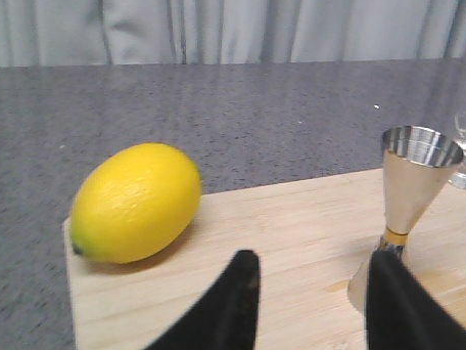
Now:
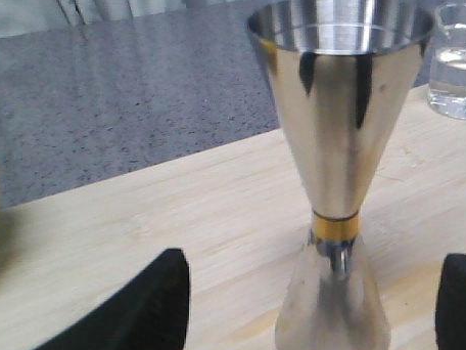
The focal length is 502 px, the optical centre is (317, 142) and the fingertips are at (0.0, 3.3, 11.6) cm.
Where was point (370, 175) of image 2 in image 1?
[419, 216]
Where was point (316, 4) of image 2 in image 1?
[411, 130]
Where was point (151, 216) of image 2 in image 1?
[269, 217]
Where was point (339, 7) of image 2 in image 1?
[422, 134]
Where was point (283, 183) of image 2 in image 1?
[347, 211]
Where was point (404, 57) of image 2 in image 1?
[450, 169]
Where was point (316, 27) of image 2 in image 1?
[408, 141]
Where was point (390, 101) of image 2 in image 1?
[439, 186]
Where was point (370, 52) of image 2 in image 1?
[435, 166]
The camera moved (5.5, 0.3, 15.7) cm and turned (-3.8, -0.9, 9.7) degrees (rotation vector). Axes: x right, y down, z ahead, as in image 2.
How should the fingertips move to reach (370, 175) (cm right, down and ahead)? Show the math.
Match in image 1: (419, 216)
Lens distortion: small
Without the rotation = (419, 216) rotated by (3.8, 0.9, -9.7) degrees = (435, 164)
Parallax in x = 435 - 370 = 65 px
Pixels from centre = 435 - 317 = 118 px
Depth = (focal length · move right - pixels from centre · move ahead) / parallax = (502 · 5.5 - 118 · 15.7) / 65 = (2761 - 1852.6) / 65 = 908.4 / 65 = 14.0 cm
Right of the camera = (x - centre x) · depth / focal length = (370 - 317) · 14.0 / 502 = 1.5 cm
Down from the camera = (y - centre y) · depth / focal length = (175 - 142) · 14.0 / 502 = 0.9 cm
From the fingertips = (right, down, depth) - fingertips = (1.5, 0.9, 14.0) - (0.0, 3.3, 11.6) = (1.5, -2.4, 2.4) cm
Between the fingers? no
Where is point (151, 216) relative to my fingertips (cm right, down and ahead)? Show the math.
Match in image 1: (269, 217)
Lens distortion: small
Without the rotation = (269, 217) rotated by (3.8, 0.9, -9.7) degrees = (288, 190)
Parallax in x = 288 - 151 = 137 px
Pixels from centre = 288 - 317 = -29 px
Depth = (focal length · move right - pixels from centre · move ahead) / parallax = (502 · 5.5 - (-29) · 15.7) / 137 = (2761 - (-455.3)) / 137 = 3216.3 / 137 = 23.5 cm
Right of the camera = (x - centre x) · depth / focal length = (151 - 317) · 23.5 / 502 = -7.8 cm
Down from the camera = (y - centre y) · depth / focal length = (216 - 142) · 23.5 / 502 = 3.5 cm
From the fingertips = (right, down, depth) - fingertips = (-7.8, 3.5, 23.5) - (0.0, 3.3, 11.6) = (-7.8, 0.2, 11.9) cm
Between the fingers? no
